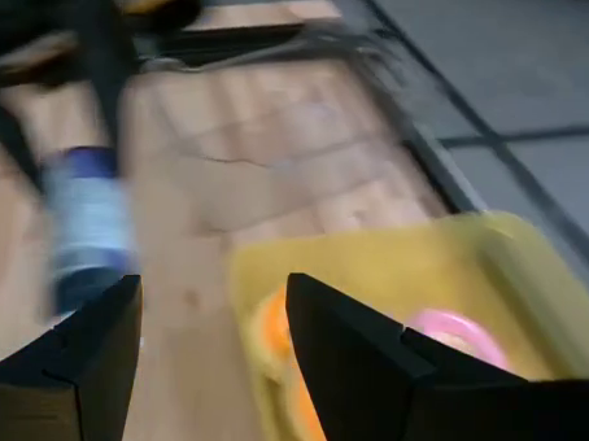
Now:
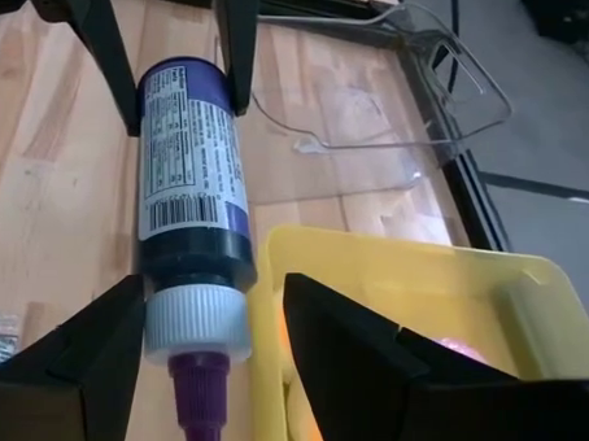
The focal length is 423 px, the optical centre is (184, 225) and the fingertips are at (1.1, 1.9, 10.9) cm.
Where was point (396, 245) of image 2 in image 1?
[371, 234]
